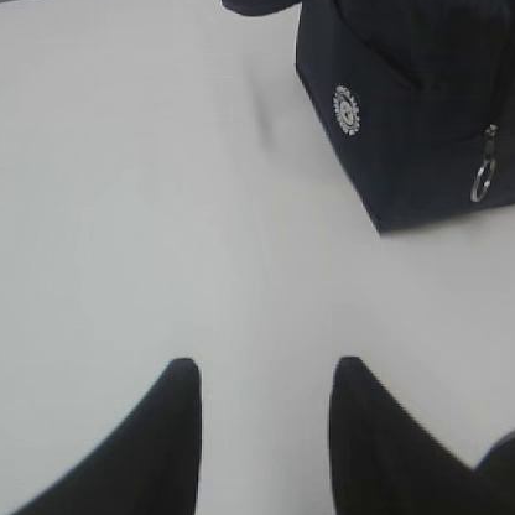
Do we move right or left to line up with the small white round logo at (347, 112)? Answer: right
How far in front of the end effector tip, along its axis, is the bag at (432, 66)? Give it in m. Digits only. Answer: 0.236
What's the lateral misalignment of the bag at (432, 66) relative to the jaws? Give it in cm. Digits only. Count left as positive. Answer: -9.1
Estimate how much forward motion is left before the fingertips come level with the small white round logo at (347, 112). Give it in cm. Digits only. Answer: 31.1
